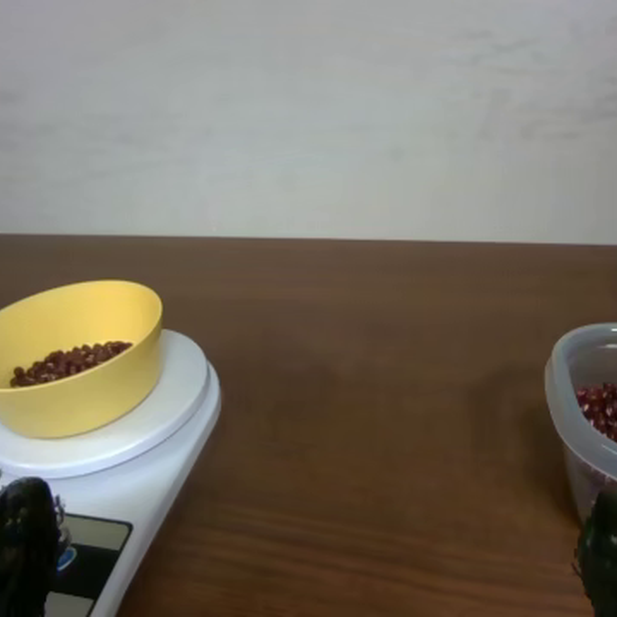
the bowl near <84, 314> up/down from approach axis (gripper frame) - 0.092 m down
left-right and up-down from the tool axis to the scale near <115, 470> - 0.119 m left and 0.141 m down
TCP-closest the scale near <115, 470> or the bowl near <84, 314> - The scale
